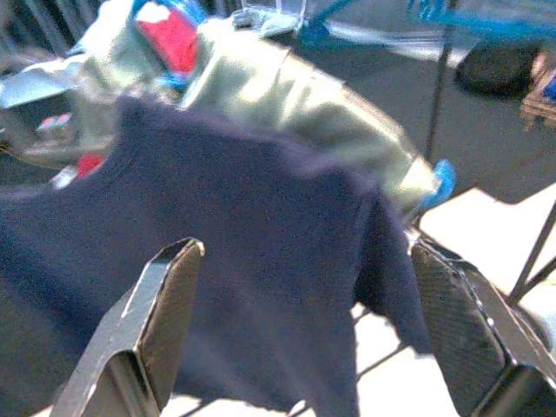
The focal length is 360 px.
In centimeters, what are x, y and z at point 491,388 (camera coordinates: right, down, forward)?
(4.2, 3.5, 7.0)

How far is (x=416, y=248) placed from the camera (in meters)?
0.108

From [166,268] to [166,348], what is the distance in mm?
18

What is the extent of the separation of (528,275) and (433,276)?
2.710 feet

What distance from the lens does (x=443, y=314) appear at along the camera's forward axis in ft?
0.292

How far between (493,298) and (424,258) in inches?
1.02

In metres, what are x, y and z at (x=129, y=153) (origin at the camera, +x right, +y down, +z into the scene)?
(-0.077, -0.028, 0.183)

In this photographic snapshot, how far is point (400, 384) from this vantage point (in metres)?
0.791

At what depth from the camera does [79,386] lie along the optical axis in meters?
0.062

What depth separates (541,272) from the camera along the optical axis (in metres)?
0.695

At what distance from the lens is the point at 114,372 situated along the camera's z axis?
0.215 ft

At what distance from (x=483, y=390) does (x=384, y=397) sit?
820 millimetres

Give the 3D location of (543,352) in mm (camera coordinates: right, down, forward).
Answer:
(49, 27, 67)

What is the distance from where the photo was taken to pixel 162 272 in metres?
0.085

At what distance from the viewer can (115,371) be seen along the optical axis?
66 mm

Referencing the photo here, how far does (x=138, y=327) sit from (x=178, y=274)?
20mm

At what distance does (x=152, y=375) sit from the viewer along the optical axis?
0.241 ft
